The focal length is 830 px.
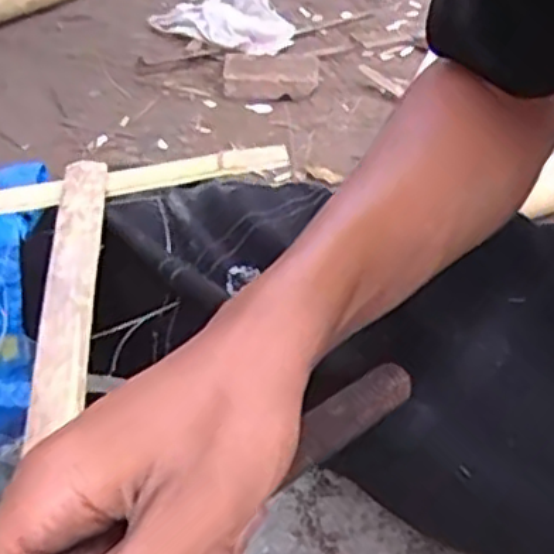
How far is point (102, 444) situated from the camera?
0.256 meters

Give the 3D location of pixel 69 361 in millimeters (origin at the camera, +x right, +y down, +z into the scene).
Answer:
(-111, 45, 454)

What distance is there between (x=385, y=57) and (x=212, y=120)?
13.66 inches

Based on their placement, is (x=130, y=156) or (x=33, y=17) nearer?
(x=130, y=156)

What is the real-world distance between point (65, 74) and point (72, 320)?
0.979m

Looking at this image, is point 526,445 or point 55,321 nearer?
point 526,445

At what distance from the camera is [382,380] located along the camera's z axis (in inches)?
15.39

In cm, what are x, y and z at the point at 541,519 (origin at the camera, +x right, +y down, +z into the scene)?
(11.5, 10.5, 36.1)

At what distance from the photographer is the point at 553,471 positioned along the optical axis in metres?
0.370

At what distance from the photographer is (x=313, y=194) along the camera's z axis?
1.793 feet

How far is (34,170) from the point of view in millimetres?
1003

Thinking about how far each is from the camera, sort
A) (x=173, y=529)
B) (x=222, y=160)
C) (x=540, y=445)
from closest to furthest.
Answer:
(x=173, y=529), (x=540, y=445), (x=222, y=160)

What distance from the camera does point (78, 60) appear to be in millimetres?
1400

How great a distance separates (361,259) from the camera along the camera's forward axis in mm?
331

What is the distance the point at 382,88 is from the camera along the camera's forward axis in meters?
1.371

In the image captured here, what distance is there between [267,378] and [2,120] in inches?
45.89

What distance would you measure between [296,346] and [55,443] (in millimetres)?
86

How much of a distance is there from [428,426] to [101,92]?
41.73 inches

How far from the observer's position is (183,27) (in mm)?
1484

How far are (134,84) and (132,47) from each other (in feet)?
0.377

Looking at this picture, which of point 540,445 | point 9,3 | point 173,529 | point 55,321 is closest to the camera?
point 173,529

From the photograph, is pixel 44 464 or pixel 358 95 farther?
pixel 358 95

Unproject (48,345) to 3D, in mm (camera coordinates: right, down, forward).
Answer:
(-125, 37, 462)
